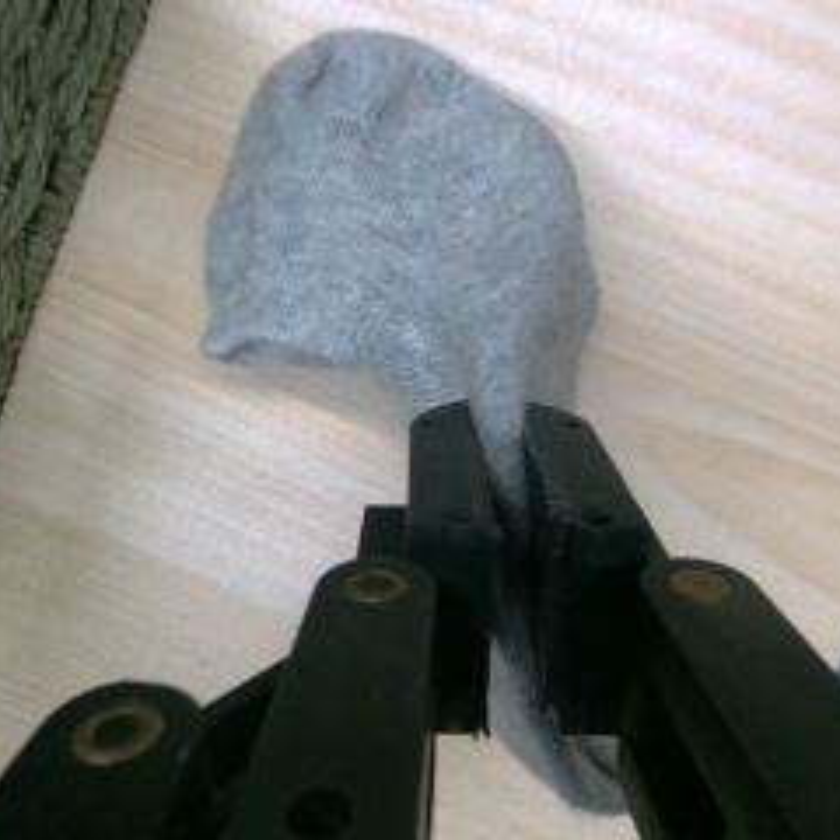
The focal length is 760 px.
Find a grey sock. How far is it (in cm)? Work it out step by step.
Position in the image: (397, 267)
Edges: (355, 367), (494, 92)
Apparent size = sqrt((494 - 355)^2 + (367 - 92)^2) = 308 px
True size: about 5.0 cm
Depth = focal length * true size / apparent size = 760 * 5.0 / 308 = 12.3 cm
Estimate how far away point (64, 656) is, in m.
0.166
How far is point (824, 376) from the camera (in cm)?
14.8
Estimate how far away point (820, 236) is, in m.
0.145
